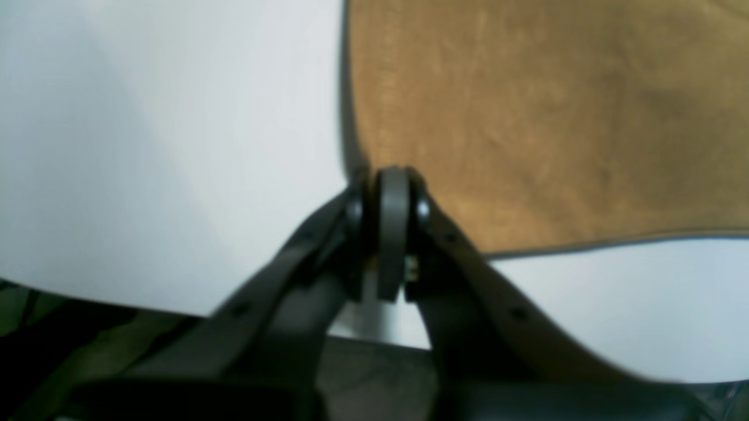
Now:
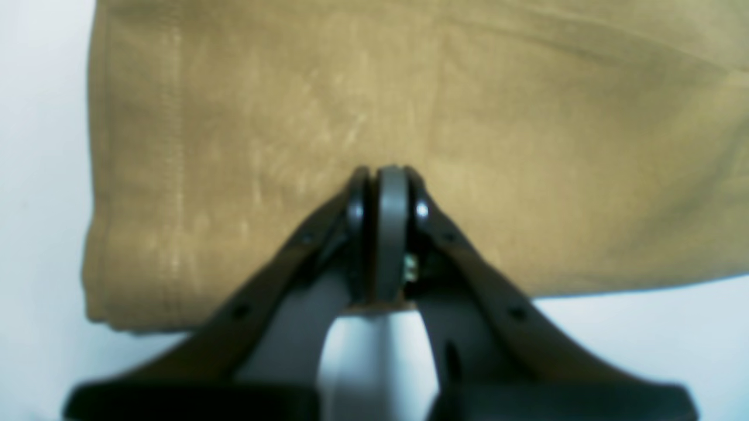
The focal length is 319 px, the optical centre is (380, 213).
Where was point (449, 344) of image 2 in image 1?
on the gripper
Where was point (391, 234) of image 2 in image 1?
moved
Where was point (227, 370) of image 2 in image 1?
on the gripper
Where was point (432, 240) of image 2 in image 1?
on the gripper
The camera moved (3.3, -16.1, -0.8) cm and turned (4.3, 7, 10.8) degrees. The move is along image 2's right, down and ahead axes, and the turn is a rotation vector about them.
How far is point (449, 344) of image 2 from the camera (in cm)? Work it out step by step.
Same point in image 1: it moves with the camera, so can't triangulate
Estimated depth ~ 7.9 cm
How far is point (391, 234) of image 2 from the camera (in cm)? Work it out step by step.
Same point in image 1: it moved, so can't triangulate
Estimated depth ~ 9.7 cm
